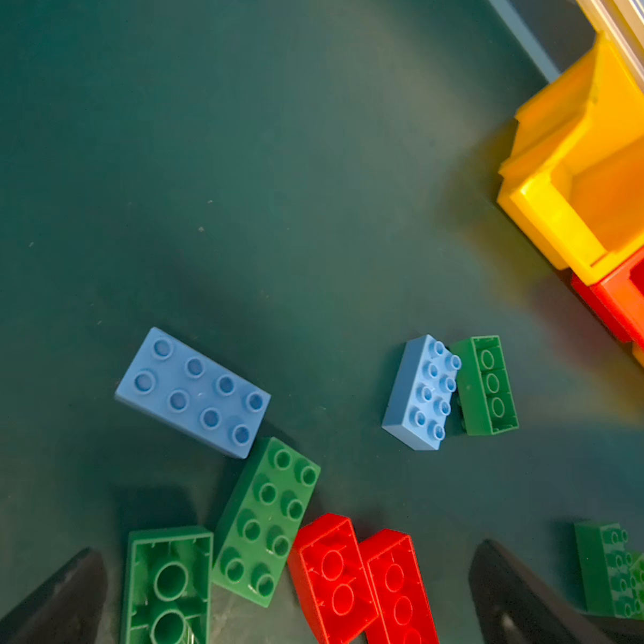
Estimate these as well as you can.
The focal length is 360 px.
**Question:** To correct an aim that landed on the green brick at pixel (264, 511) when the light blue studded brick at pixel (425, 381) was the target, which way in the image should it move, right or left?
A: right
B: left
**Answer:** A: right

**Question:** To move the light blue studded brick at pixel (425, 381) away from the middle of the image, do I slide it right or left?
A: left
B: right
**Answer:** B: right

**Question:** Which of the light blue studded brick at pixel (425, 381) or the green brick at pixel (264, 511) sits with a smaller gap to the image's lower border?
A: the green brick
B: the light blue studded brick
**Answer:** A: the green brick

